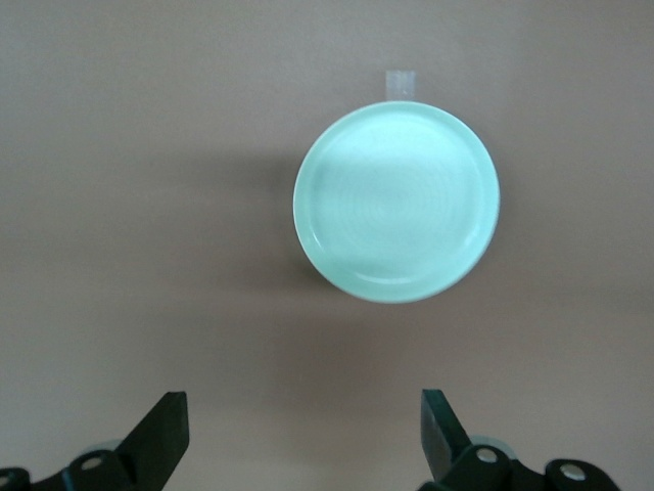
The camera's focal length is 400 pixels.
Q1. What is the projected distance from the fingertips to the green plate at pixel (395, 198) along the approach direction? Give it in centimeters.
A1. 21.4

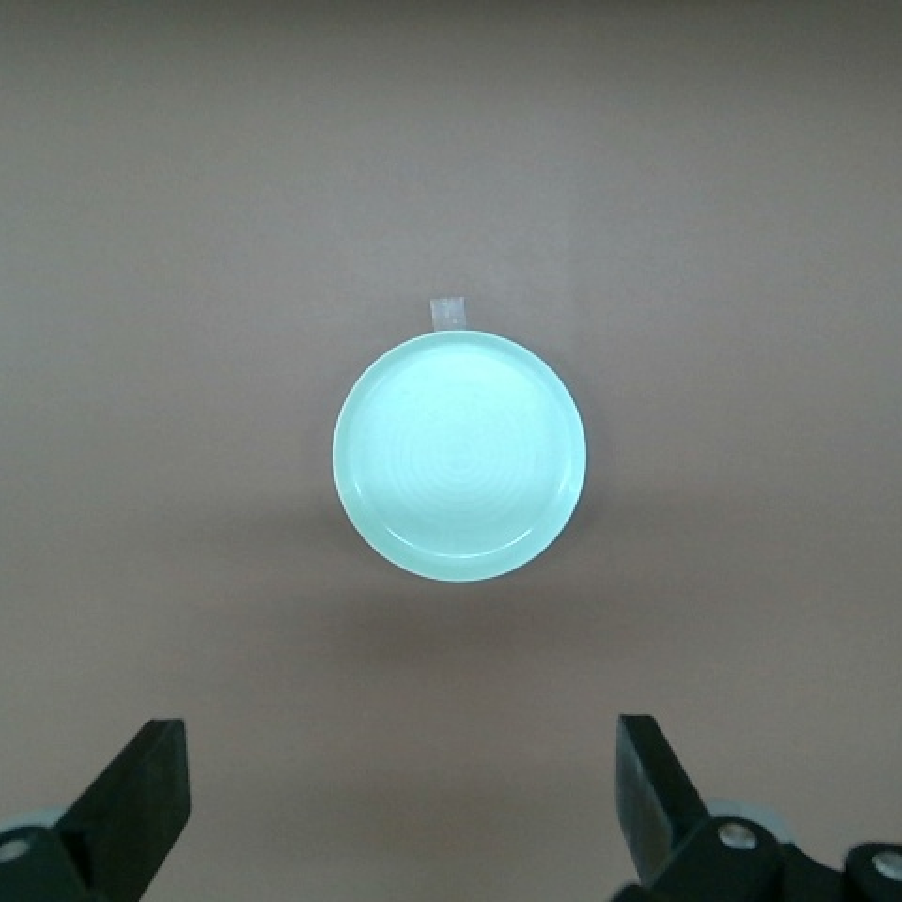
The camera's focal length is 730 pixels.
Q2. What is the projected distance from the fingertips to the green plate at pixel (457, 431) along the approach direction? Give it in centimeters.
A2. 38.5

